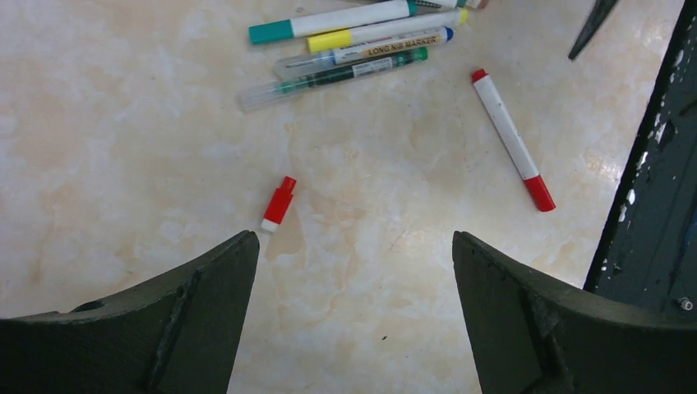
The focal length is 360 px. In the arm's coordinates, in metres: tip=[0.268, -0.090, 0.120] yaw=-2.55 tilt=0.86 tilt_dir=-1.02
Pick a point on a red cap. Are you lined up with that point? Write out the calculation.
Red cap: pixel (274, 213)
Going straight down, the gripper lands at: (345, 220)
Error right in the picture ≈ -0.050 m
Error up in the picture ≈ 0.006 m
Picture right, in the arm's axes = (cos(yaw), sin(yaw)) = (cos(-2.55), sin(-2.55)) = (-0.830, -0.558)
Picture up, in the arm's axes = (-sin(yaw), cos(yaw)) = (0.558, -0.830)
Move = error right × picture right + error up × picture up = -0.050 × (-0.830, -0.558) + 0.006 × (0.558, -0.830) = (0.045, 0.023) m
New position = tip + move = (0.268, -0.090) + (0.045, 0.023) = (0.313, -0.067) m
Distance to move = √(0.045² + 0.023²) = 0.051 m
Lined up (within 0.02 m)? 0.051 ≥ 0.02, so no
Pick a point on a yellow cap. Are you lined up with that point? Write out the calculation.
Yellow cap: pixel (332, 40)
Going straight down, the gripper lands at: (345, 220)
Error right in the picture ≈ -0.010 m
Error up in the picture ≈ 0.130 m
Picture right, in the arm's axes = (cos(yaw), sin(yaw)) = (cos(-2.55), sin(-2.55)) = (-0.830, -0.558)
Picture up, in the arm's axes = (-sin(yaw), cos(yaw)) = (0.558, -0.830)
Move = error right × picture right + error up × picture up = -0.010 × (-0.830, -0.558) + 0.130 × (0.558, -0.830) = (0.081, -0.102) m
New position = tip + move = (0.268, -0.090) + (0.081, -0.102) = (0.349, -0.192) m
Distance to move = √(0.081² + (-0.102)²) = 0.130 m
Lined up (within 0.02 m)? 0.130 ≥ 0.02, so no
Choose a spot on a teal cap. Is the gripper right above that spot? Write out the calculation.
Teal cap: pixel (272, 32)
Going straight down, the gripper lands at: (345, 220)
Error right in the picture ≈ -0.053 m
Error up in the picture ≈ 0.133 m
Picture right, in the arm's axes = (cos(yaw), sin(yaw)) = (cos(-2.55), sin(-2.55)) = (-0.830, -0.558)
Picture up, in the arm's axes = (-sin(yaw), cos(yaw)) = (0.558, -0.830)
Move = error right × picture right + error up × picture up = -0.053 × (-0.830, -0.558) + 0.133 × (0.558, -0.830) = (0.118, -0.081) m
New position = tip + move = (0.268, -0.090) + (0.118, -0.081) = (0.386, -0.171) m
Distance to move = √(0.118² + (-0.081)²) = 0.143 m
Lined up (within 0.02 m)? 0.143 ≥ 0.02, so no
